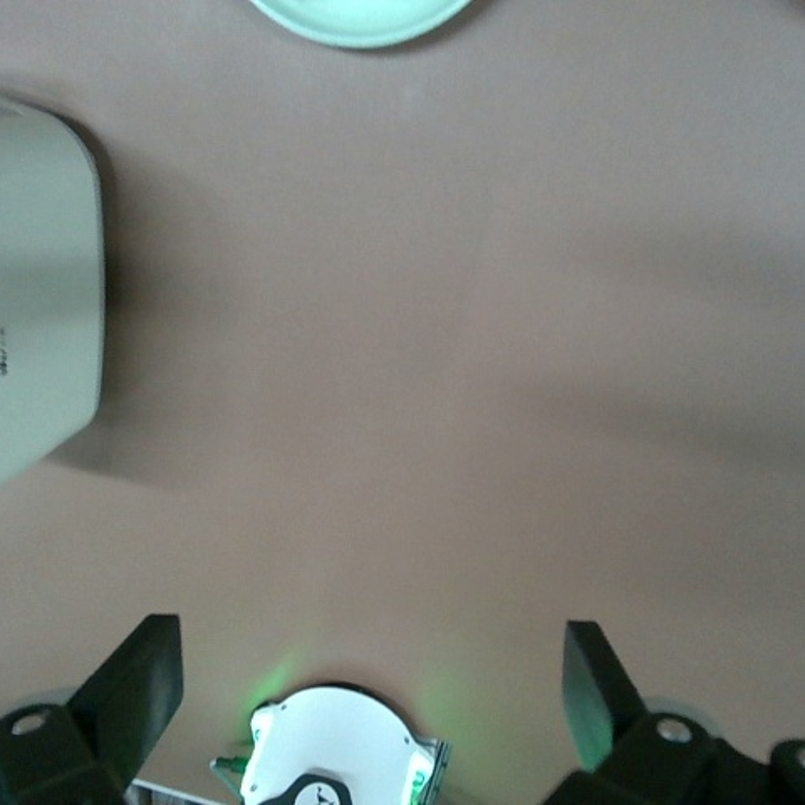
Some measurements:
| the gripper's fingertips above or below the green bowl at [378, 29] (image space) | Below. |
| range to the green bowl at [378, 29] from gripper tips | 36 cm. |
